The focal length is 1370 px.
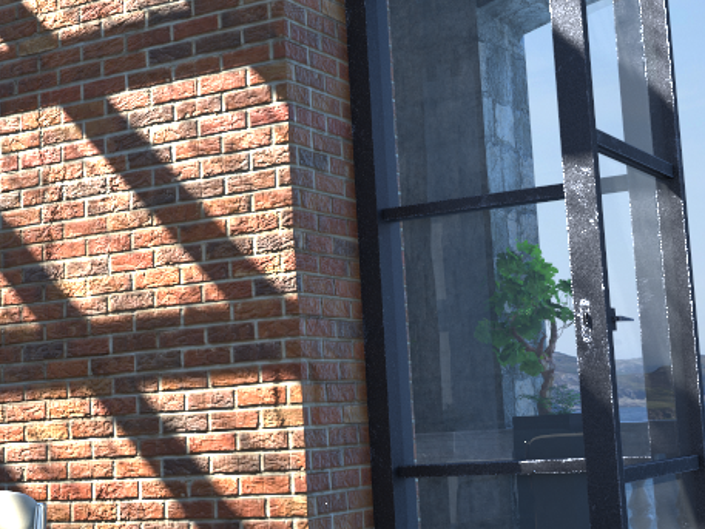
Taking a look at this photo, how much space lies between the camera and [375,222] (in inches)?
175

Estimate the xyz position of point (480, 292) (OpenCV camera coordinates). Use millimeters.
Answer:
(405, 87, 4324)

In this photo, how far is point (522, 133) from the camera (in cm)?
430

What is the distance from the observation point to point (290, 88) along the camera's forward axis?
13.7 ft

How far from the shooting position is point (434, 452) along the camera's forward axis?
4.37 m

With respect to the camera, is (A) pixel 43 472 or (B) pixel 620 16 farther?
(A) pixel 43 472

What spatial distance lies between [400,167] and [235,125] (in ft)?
1.93

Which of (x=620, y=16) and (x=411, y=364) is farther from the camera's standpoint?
(x=411, y=364)

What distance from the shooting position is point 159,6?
4440 mm

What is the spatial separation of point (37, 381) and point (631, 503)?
83.4 inches

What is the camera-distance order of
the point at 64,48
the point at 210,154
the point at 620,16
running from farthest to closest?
1. the point at 64,48
2. the point at 210,154
3. the point at 620,16

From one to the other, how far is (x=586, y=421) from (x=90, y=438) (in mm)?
1854

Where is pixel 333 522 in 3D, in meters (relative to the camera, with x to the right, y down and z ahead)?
(-0.06, 0.78, 4.15)

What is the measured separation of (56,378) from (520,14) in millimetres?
1926

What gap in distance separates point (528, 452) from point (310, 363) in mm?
727

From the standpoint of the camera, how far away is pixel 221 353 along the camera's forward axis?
422 centimetres

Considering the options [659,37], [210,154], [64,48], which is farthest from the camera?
[64,48]

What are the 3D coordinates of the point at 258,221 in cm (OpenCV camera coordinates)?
(-29, -13, 419)

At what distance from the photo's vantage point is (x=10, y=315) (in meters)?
4.66

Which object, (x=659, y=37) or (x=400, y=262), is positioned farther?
(x=400, y=262)

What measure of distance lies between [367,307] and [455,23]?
3.18 ft

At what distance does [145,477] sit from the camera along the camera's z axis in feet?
14.2

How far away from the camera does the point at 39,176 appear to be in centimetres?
464
